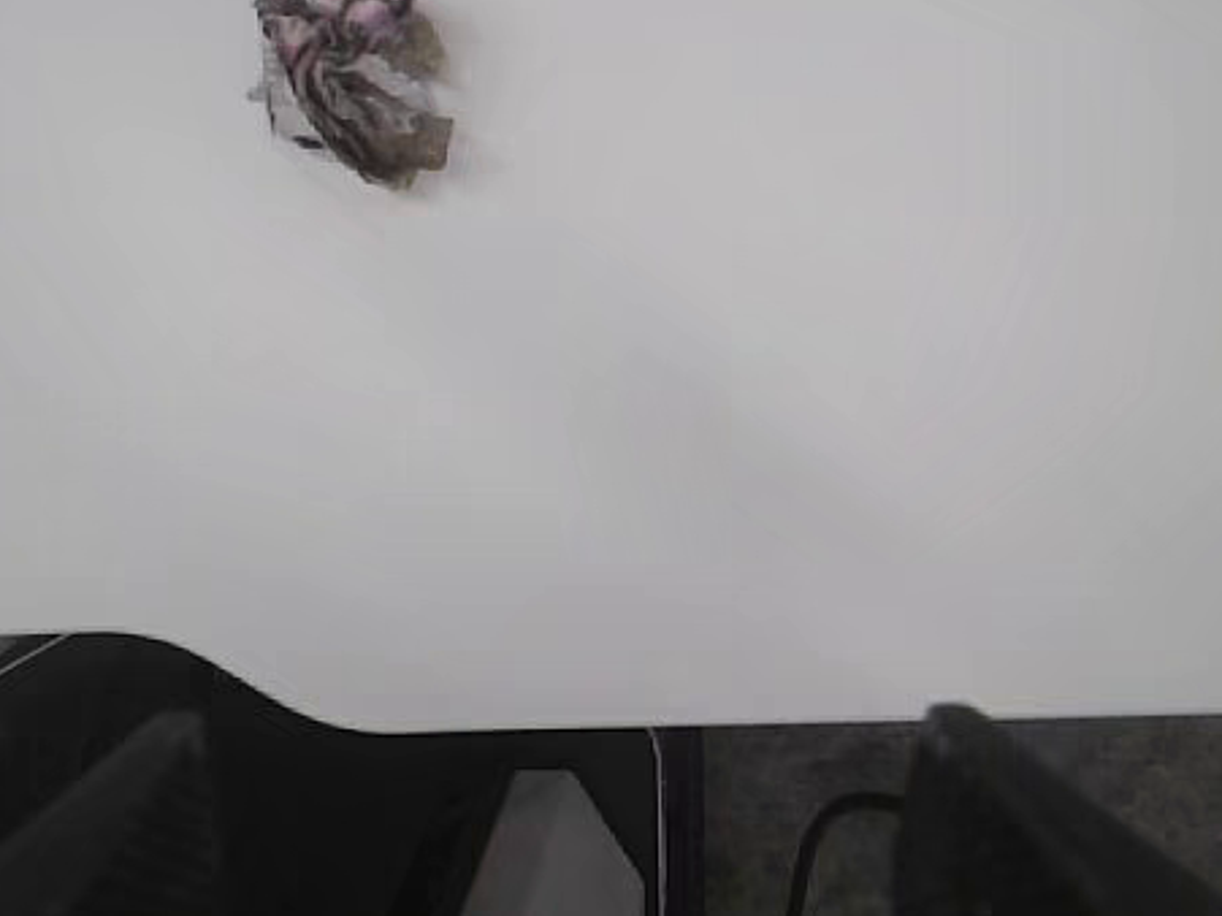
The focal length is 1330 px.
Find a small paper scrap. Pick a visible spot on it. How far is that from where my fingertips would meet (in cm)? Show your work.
Where the fingertips would meet: pixel (551, 746), depth ≈ 12.1 cm
Small paper scrap: pixel (350, 52), depth ≈ 26.4 cm
Forward = object depth − fingertip depth = 26.4 − 12.1 = 14.3 cm
Right of the fingertips ≈ -4.1 cm
Down from the fingertips ≈ -10.7 cm
Total distance = √(forward² + right² + down²) = √(14.3² + (-4.1)² + (-10.7)²) = 18.3 cm
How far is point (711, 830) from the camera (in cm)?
109.0
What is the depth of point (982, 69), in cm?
27.2
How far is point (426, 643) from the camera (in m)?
0.290
